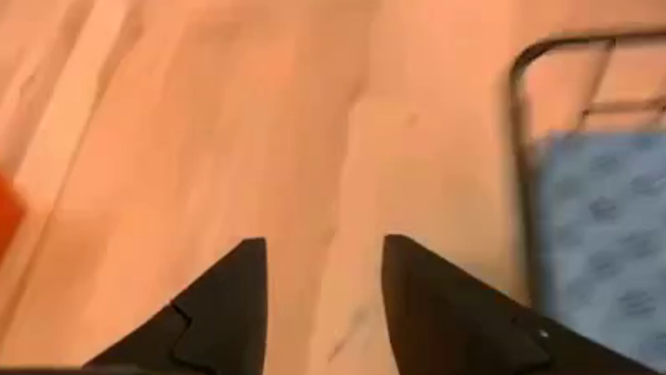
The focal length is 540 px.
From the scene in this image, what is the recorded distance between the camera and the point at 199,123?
1.178 ft

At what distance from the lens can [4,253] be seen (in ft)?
1.09

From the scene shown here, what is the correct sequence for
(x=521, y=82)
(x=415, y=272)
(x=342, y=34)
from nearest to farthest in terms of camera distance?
(x=415, y=272)
(x=521, y=82)
(x=342, y=34)

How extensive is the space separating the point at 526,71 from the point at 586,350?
303mm

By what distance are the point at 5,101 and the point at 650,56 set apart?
0.45 metres

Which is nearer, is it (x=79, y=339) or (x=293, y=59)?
(x=79, y=339)

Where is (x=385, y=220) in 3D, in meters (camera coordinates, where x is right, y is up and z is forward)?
(0.028, -0.018, 0.308)

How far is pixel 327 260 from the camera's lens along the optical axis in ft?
0.99

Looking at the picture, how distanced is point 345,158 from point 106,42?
22.6cm

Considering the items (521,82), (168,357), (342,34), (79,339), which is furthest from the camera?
(342,34)

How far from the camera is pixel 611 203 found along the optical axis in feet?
0.96

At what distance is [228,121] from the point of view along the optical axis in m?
0.36

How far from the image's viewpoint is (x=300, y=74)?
368 mm

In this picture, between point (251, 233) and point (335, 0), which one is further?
point (335, 0)

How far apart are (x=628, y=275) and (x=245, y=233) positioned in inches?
7.65

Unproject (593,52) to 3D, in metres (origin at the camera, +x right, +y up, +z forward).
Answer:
(0.154, 0.081, 0.342)

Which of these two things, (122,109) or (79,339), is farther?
(122,109)

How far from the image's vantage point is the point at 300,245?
0.31 meters

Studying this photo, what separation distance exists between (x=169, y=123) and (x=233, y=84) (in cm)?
5.2

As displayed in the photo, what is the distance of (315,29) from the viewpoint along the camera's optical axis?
385 millimetres

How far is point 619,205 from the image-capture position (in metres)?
0.29

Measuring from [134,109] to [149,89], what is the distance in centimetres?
2.0

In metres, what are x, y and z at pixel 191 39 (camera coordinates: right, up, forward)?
(-0.108, 0.112, 0.399)
